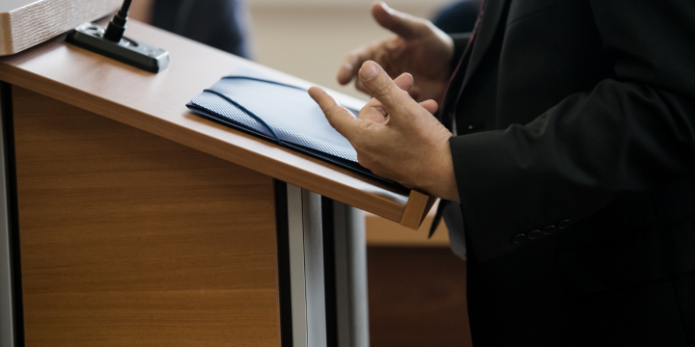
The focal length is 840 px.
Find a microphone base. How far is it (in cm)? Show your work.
Location: (119, 48)
Edges: (69, 32), (168, 65)
Apparent span = √((168 - 69)² + (65 - 32)²) = 104 px
Real span ≈ 13.6 cm
Distance from the camera = focal length × real span / apparent span = 840 × 13.6 / 104 = 109.8 cm
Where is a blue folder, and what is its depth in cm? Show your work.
Location: (277, 116)
Edges: (208, 89), (395, 183)
Apparent span = √((395 - 208)² + (183 - 89)²) = 209 px
Real span ≈ 25.3 cm
Distance from the camera = focal length × real span / apparent span = 840 × 25.3 / 209 = 101.7 cm
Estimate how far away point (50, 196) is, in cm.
101.2
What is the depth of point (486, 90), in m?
1.107
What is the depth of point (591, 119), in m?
0.939
